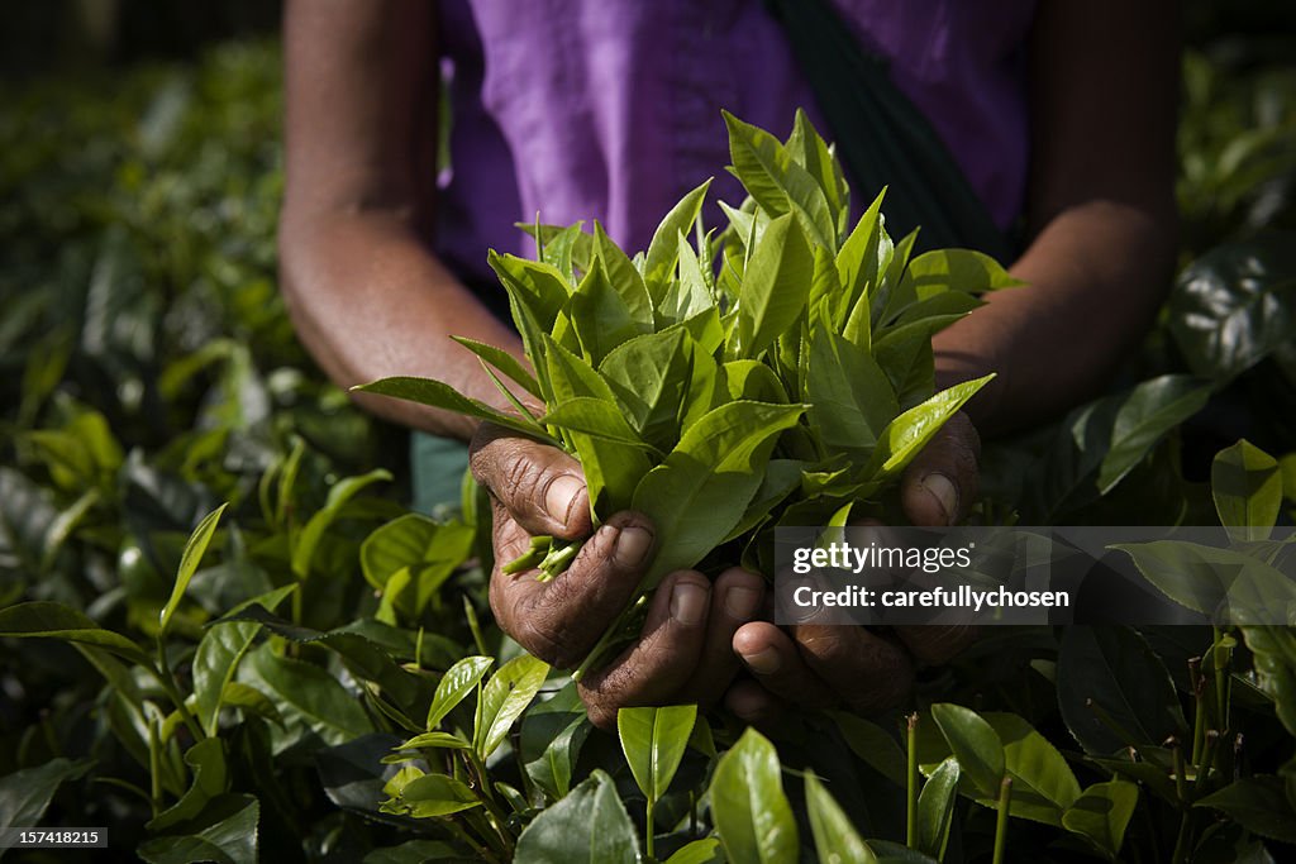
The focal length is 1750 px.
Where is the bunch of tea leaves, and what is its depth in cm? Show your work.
Location: (729, 357)
Edges: (361, 387), (1009, 278)
Apparent size = √((1009 - 361)² + (387 - 278)²) = 657 px
Physical size ≈ 20.3 cm
Depth = focal length × physical size / apparent size = 1750 × 20.3 / 657 = 54.1 cm
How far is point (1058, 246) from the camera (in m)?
0.749
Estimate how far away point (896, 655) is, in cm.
55.6
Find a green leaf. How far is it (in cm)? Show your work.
Location: (447, 401)
Edges: (352, 388), (551, 438)
Apparent size = √((551 - 352)² + (438 - 388)²) = 205 px
Physical size ≈ 6.3 cm
Depth = focal length × physical size / apparent size = 1750 × 6.3 / 205 = 53.8 cm
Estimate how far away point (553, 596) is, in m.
0.535
